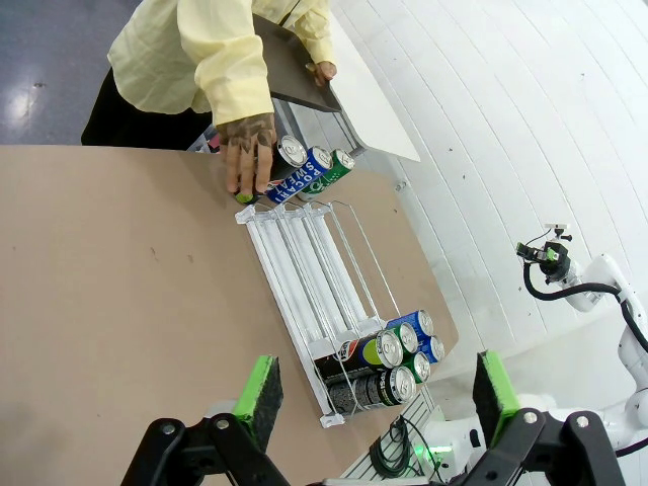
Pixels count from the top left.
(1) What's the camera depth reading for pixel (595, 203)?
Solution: ~1463 mm
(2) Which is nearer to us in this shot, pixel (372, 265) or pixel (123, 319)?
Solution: Pixel (123, 319)
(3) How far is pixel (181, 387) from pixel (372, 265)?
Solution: ~553 mm
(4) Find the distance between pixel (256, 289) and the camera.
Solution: ~567 mm
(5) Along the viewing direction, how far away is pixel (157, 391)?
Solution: ~381 mm
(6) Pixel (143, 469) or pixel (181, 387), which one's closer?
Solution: Pixel (143, 469)
